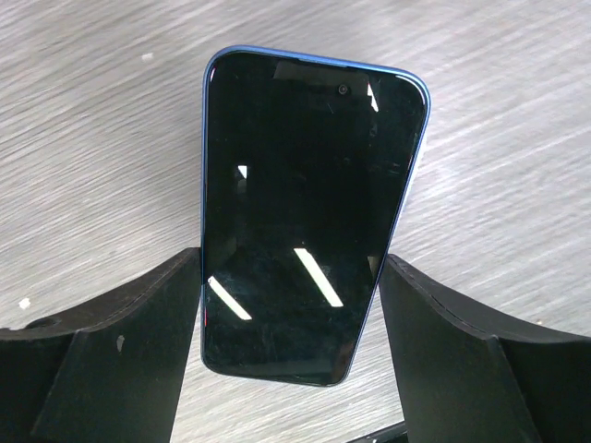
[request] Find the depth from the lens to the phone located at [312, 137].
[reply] That's 4.9 inches.
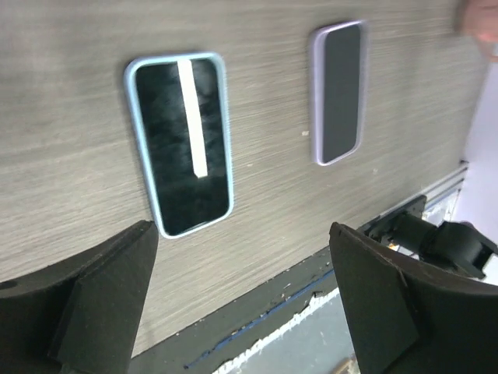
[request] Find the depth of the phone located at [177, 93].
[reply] That's 9.2 inches.
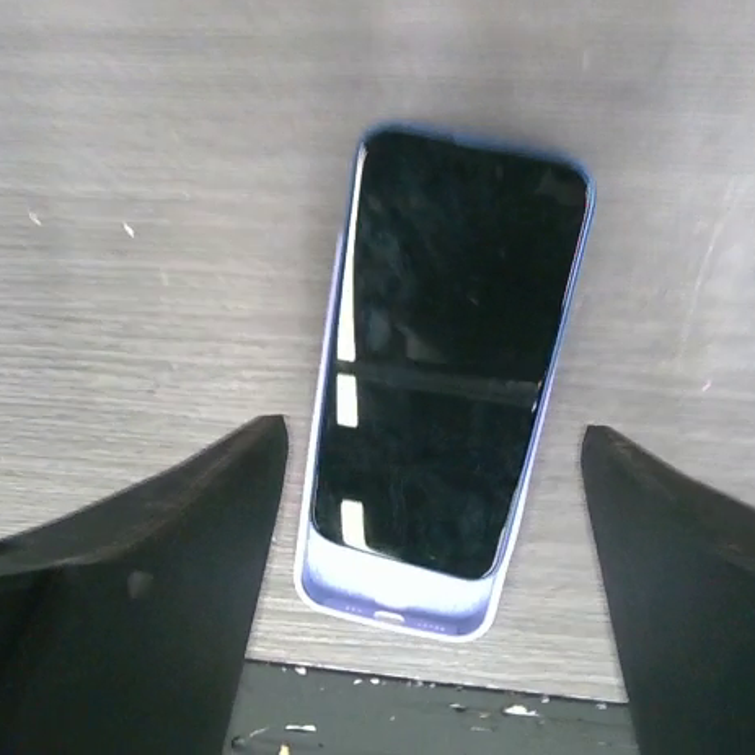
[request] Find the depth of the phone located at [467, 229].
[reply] That's 7.6 inches.
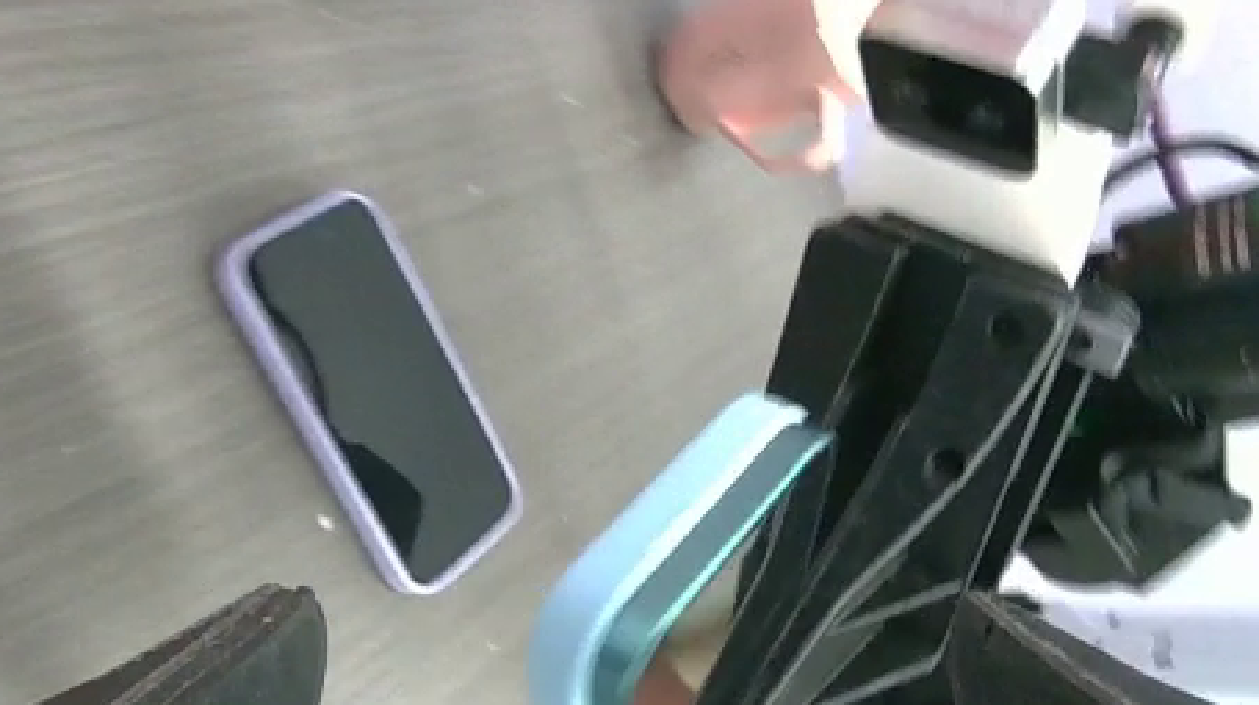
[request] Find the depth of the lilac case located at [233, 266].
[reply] That's 14.8 inches.
